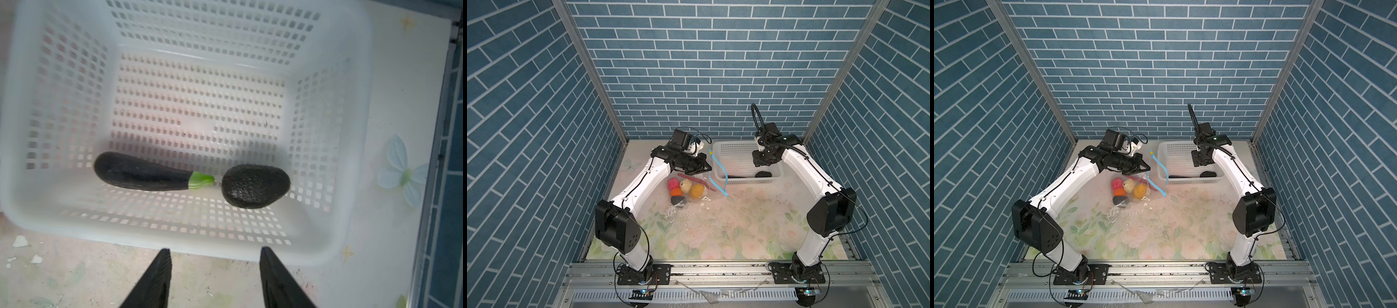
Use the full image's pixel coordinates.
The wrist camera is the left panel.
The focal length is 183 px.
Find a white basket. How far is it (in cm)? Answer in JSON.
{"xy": [196, 30], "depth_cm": 24.3}
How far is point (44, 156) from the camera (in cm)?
20.1
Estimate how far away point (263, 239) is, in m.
0.202
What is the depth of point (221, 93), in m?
0.288
